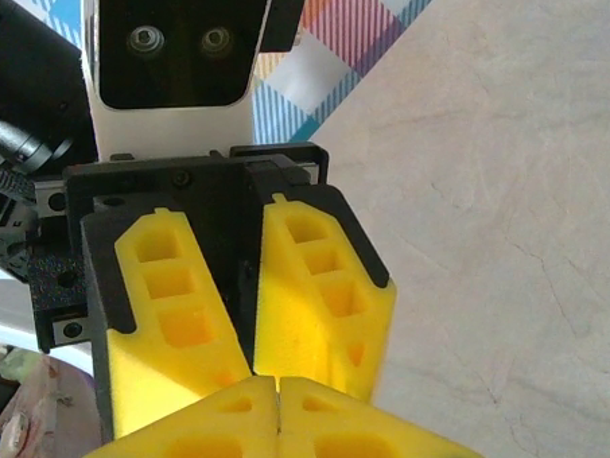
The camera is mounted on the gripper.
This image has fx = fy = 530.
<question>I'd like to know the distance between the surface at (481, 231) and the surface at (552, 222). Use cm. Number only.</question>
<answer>5.6</answer>
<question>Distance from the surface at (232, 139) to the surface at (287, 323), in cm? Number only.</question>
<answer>6.7</answer>
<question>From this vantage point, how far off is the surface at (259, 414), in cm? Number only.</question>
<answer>7.7</answer>
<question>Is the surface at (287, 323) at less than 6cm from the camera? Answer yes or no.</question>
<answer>No</answer>
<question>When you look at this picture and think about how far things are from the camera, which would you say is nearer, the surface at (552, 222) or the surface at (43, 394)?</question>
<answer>surface at (552, 222)</answer>
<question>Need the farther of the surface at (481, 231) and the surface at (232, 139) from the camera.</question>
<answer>surface at (481, 231)</answer>
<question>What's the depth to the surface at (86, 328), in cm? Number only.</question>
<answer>16.7</answer>
